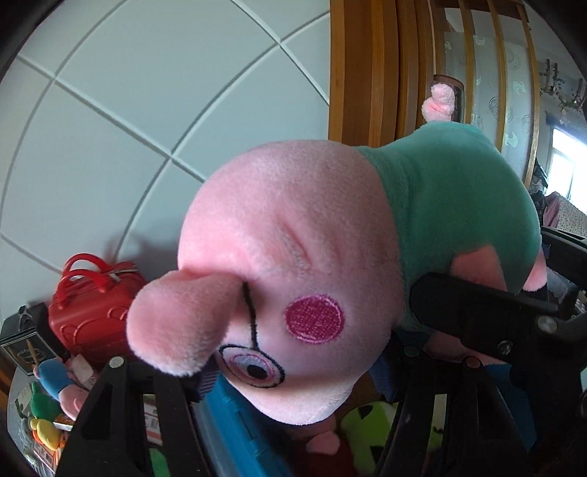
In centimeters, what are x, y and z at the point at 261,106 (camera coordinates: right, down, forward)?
(-7.5, -32.9, 45.1)

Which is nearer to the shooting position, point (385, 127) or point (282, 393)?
point (282, 393)

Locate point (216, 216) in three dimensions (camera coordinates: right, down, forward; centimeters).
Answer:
(-2.6, -1.0, 7.1)

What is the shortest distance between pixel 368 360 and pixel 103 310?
447 millimetres

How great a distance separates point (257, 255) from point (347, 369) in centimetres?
5.6

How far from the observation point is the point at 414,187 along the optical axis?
0.083m

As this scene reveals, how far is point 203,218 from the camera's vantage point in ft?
0.240

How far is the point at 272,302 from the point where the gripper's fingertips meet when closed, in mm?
63

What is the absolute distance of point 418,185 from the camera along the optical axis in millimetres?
83

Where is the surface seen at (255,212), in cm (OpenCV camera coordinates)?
(-1.2, -1.1, 6.8)

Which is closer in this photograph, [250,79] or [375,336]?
[375,336]

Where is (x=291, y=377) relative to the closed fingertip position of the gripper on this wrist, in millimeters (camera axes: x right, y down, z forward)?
(-1, 16, -53)

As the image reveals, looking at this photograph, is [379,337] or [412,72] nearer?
[379,337]

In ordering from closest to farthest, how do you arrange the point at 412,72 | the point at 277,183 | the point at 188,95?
1. the point at 277,183
2. the point at 188,95
3. the point at 412,72

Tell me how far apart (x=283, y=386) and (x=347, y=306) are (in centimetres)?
4.5

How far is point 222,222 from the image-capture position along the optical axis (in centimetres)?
7.0

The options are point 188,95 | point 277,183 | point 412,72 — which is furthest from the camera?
point 412,72

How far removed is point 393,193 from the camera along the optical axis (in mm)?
80

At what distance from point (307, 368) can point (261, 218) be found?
5.7 cm

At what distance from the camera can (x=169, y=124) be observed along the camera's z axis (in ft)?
1.187

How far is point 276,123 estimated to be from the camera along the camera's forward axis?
0.494 m

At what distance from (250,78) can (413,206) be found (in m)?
0.504

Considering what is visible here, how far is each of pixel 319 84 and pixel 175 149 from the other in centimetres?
40.3

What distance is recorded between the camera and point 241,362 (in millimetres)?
80

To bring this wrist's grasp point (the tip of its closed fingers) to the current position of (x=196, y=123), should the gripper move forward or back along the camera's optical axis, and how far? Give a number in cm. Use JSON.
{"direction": "forward", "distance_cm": 26.4}

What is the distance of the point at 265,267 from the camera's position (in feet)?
0.223

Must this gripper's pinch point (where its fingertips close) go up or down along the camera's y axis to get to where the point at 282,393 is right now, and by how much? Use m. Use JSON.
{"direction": "down", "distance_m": 0.027}
